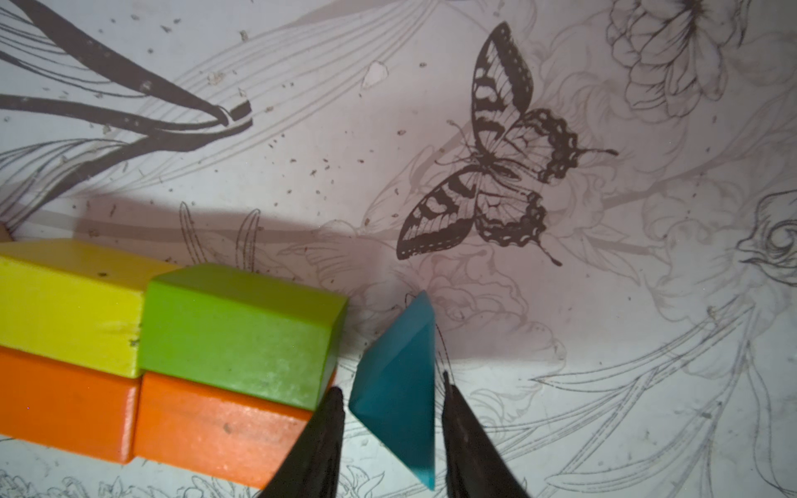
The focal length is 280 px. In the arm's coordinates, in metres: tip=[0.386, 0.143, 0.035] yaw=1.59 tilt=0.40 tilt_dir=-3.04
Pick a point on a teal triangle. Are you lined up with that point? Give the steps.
Teal triangle: pixel (396, 389)
Where the gripper would land: (393, 403)
Offset right in the picture ≈ 0.001 m
Offset up in the picture ≈ 0.008 m
Picture right, in the arm's axes = (cos(yaw), sin(yaw)) = (cos(1.59), sin(1.59)) = (-0.019, 1.000)
Picture up, in the arm's axes = (-sin(yaw), cos(yaw)) = (-1.000, -0.019)
Move = offset right × picture right + offset up × picture up = 0.001 × (-0.019, 1.000) + 0.008 × (-1.000, -0.019) = (-0.008, 0.001) m
New position = tip + move = (0.386, 0.143) + (-0.008, 0.001) = (0.378, 0.144) m
Length of the move = √((-0.008)² + 0.001²) = 0.008 m
Lined up (within 0.02 m)? 0.008 < 0.02, so yes
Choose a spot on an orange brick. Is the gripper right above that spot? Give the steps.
Orange brick: pixel (215, 427)
Where the gripper would land: (393, 403)
Offset right in the picture ≈ -0.059 m
Offset up in the picture ≈ -0.007 m
Picture right, in the arm's axes = (cos(yaw), sin(yaw)) = (cos(1.59), sin(1.59)) = (-0.019, 1.000)
Picture up, in the arm's axes = (-sin(yaw), cos(yaw)) = (-1.000, -0.019)
Move = offset right × picture right + offset up × picture up = -0.059 × (-0.019, 1.000) + (-0.007) × (-1.000, -0.019) = (0.008, -0.059) m
New position = tip + move = (0.386, 0.143) + (0.008, -0.059) = (0.394, 0.084) m
Length of the move = √(0.008² + (-0.059)²) = 0.060 m
Lined up (within 0.02 m)? 0.060 ≥ 0.02, so no
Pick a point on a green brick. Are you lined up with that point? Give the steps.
Green brick: pixel (242, 333)
Where the gripper would land: (393, 403)
Offset right in the picture ≈ -0.049 m
Offset up in the picture ≈ 0.024 m
Picture right, in the arm's axes = (cos(yaw), sin(yaw)) = (cos(1.59), sin(1.59)) = (-0.019, 1.000)
Picture up, in the arm's axes = (-sin(yaw), cos(yaw)) = (-1.000, -0.019)
Move = offset right × picture right + offset up × picture up = -0.049 × (-0.019, 1.000) + 0.024 × (-1.000, -0.019) = (-0.023, -0.049) m
New position = tip + move = (0.386, 0.143) + (-0.023, -0.049) = (0.363, 0.094) m
Length of the move = √((-0.023)² + (-0.049)²) = 0.054 m
Lined up (within 0.02 m)? 0.054 ≥ 0.02, so no
